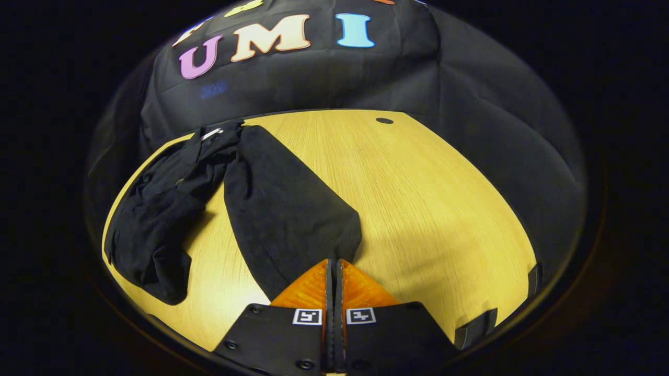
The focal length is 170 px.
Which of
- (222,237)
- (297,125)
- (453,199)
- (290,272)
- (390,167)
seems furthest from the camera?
(297,125)

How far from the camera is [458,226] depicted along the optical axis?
0.546ft

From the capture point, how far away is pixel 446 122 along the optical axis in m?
0.673

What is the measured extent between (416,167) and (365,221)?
155mm

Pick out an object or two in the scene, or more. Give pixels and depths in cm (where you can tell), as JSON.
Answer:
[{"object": "table", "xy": [429, 199], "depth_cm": 20.1}, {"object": "wide sleeve", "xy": [287, 209], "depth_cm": 19.2}, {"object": "garment", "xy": [162, 214]}]

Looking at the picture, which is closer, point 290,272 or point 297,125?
point 290,272

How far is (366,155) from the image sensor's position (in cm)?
28.1

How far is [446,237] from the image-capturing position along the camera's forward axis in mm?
157

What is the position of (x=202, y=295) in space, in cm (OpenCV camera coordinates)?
(-12.9, 10.4, 11.0)

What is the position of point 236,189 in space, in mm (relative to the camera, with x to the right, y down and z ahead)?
(-130, -24, 212)

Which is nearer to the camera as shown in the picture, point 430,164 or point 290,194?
point 290,194

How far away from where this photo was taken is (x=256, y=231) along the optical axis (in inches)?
6.65

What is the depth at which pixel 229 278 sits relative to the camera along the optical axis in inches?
5.10

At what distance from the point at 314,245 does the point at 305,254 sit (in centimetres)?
1.4

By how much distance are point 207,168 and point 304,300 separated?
0.954ft

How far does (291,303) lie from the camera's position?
7.8cm

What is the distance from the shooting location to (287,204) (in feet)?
0.647

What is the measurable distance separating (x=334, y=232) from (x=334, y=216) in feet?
0.070
